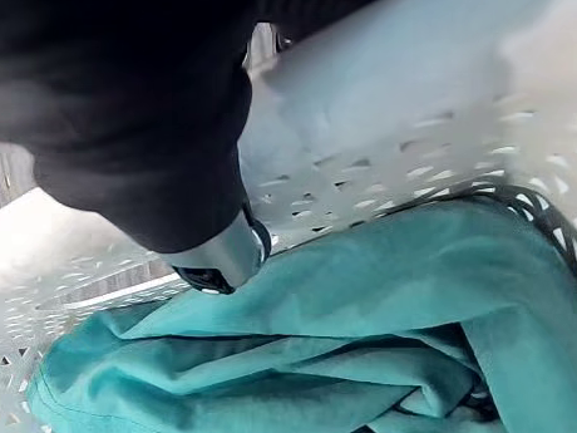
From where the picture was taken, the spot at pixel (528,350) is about 4.1 inches away.
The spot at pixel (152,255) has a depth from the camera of 3.7 inches.
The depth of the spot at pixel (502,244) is 4.4 inches.
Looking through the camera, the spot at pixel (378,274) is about 5.0 inches away.
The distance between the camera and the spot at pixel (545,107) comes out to 2.8 inches.
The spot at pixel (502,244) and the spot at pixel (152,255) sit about 3.7 inches from each other.
